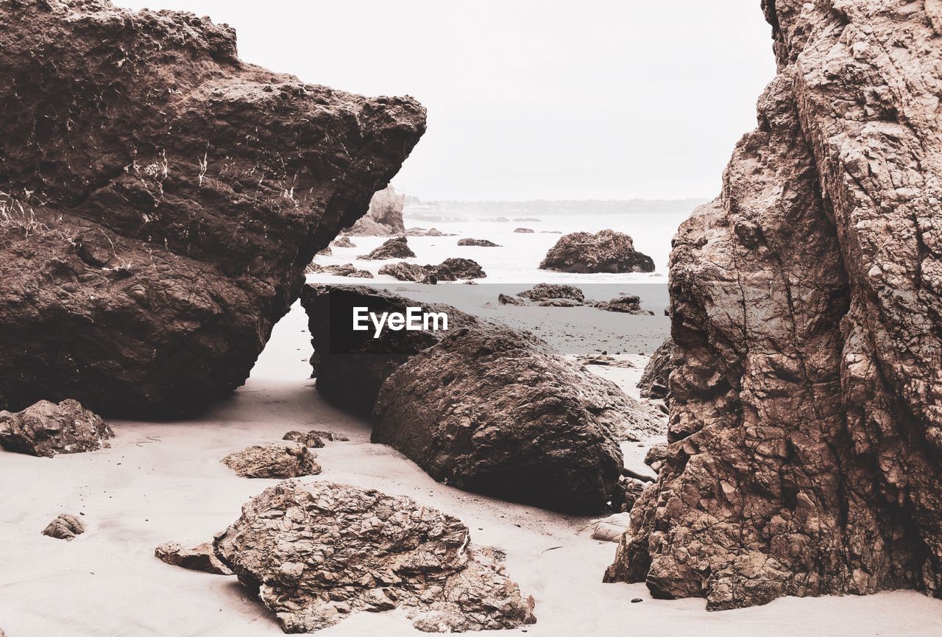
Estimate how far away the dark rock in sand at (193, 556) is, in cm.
390.6
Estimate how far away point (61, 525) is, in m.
4.20
